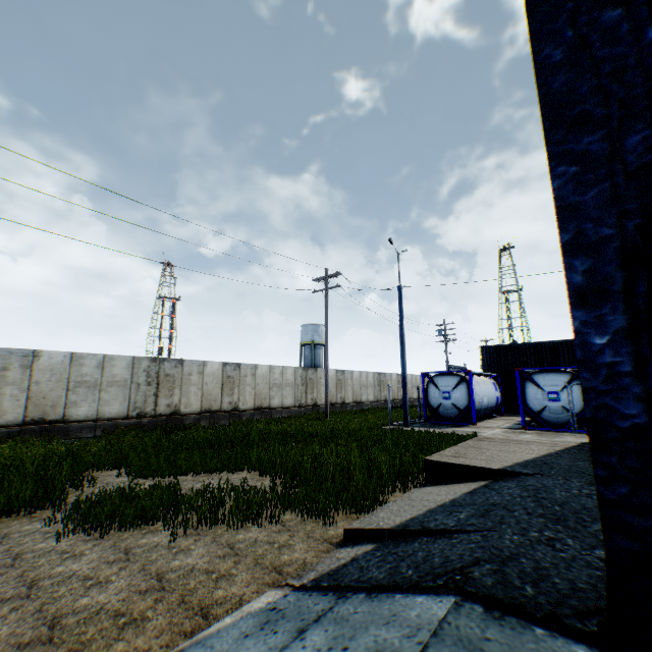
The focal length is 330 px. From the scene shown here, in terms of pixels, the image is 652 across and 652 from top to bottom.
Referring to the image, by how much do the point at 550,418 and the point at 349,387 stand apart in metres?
16.0

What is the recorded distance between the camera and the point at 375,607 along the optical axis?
2.62 m

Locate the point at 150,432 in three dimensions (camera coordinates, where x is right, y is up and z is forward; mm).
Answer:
(-7357, -4457, 13648)

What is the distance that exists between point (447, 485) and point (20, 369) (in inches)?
615

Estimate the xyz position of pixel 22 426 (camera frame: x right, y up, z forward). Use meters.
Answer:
(-11.64, -3.85, 12.52)

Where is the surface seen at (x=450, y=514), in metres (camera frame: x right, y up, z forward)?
(1.72, -2.61, 4.50)

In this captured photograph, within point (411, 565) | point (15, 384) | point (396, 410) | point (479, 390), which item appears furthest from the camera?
point (396, 410)

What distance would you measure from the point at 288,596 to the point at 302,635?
3.10ft

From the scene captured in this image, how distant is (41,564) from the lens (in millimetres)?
4215

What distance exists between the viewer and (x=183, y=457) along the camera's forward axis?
9.23 m

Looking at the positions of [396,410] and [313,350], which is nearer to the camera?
[396,410]

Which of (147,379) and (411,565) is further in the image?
(147,379)

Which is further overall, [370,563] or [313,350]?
[313,350]

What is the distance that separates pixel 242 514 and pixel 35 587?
256 cm

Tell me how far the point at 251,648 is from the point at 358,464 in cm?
577

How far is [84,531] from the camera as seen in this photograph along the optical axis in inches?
202

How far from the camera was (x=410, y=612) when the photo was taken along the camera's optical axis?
240cm

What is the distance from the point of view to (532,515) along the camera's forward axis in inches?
157

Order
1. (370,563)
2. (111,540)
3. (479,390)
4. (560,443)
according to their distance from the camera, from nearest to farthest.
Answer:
(370,563), (111,540), (560,443), (479,390)

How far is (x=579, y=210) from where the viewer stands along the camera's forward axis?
0.75 m

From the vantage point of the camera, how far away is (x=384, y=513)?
5.21m

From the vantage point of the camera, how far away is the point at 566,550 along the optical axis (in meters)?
3.14

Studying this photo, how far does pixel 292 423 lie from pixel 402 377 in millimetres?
6417
